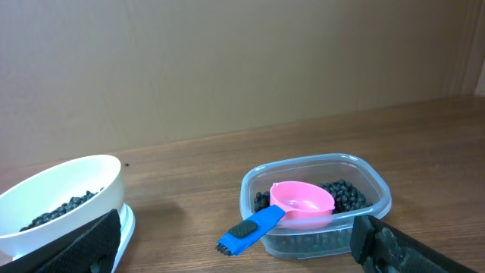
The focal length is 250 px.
[request] my fingertips and the white bowl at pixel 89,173, less than 10 inches apart? (Y/N)
[reply] N
[request] The pink scoop at pixel 305,201 sideways from the fingers: how far? Tell me briefly.
[reply] Looks like 3.1 inches to the right.
